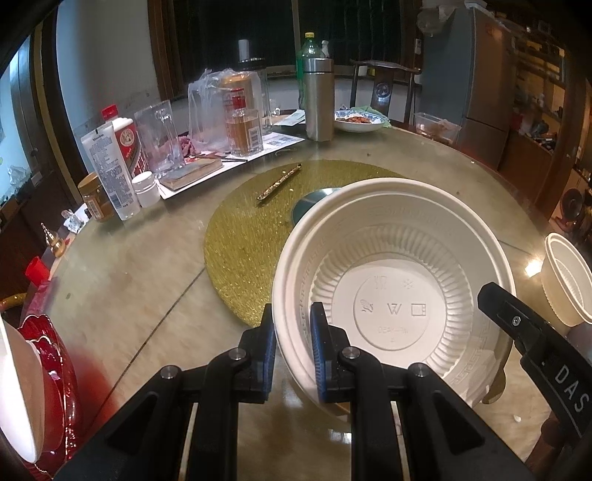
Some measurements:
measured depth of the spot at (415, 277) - 5.8 inches
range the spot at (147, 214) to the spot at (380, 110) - 53.1 inches
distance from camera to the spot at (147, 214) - 13.3 inches
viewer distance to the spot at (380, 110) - 43.8 inches
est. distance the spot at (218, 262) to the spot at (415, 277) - 7.3 inches
